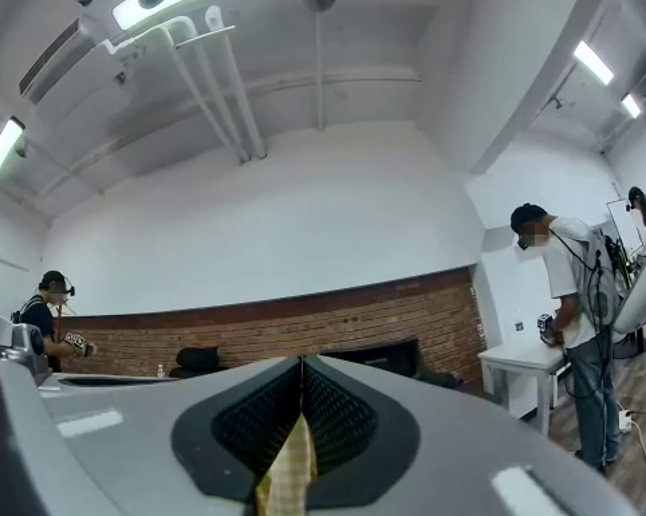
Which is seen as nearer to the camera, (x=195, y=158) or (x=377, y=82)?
(x=377, y=82)

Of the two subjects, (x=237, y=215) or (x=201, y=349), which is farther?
(x=237, y=215)

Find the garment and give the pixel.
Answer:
(283,488)

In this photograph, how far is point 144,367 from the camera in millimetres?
1323

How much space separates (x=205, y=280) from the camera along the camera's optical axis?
1430 mm

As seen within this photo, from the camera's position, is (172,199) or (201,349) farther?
(172,199)

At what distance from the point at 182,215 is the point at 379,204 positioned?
1771 millimetres

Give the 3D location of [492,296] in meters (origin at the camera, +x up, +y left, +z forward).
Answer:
(-0.299, -1.323, 1.324)

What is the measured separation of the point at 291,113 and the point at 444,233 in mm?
1789

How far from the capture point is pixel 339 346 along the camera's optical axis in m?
1.425

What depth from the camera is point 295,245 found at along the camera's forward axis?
1.508 metres

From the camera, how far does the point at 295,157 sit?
5.859ft

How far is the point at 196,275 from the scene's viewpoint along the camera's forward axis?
144.4 cm

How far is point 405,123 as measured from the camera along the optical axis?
6.409 feet

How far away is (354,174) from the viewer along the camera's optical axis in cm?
171.1

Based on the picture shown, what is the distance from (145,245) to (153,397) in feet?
7.272

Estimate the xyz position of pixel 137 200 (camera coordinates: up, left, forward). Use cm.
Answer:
(66.0, 208.0, 170.8)

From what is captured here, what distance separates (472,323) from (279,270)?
1.629 metres
